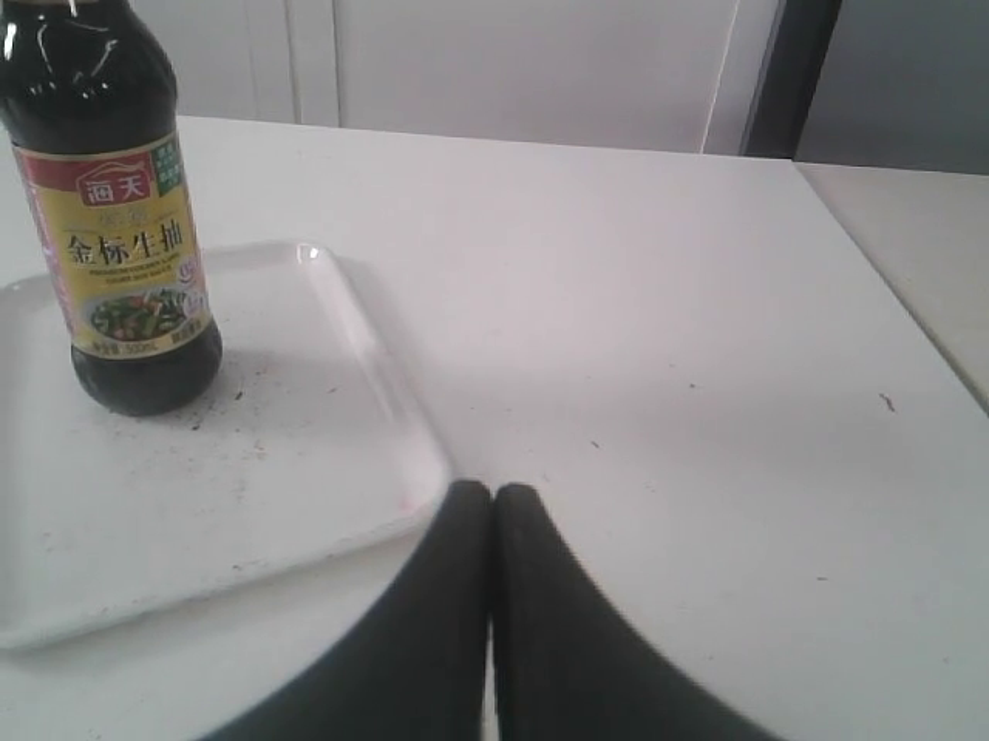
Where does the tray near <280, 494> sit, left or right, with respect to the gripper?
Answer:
Left.
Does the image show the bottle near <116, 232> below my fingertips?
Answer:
No.
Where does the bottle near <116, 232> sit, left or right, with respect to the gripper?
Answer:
Left.
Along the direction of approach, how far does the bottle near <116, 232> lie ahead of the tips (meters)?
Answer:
0.215 m.
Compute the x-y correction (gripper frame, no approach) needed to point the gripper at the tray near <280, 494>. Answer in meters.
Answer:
0.091 m left, 0.112 m down.
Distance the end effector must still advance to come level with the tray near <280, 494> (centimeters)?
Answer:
19.3 cm.
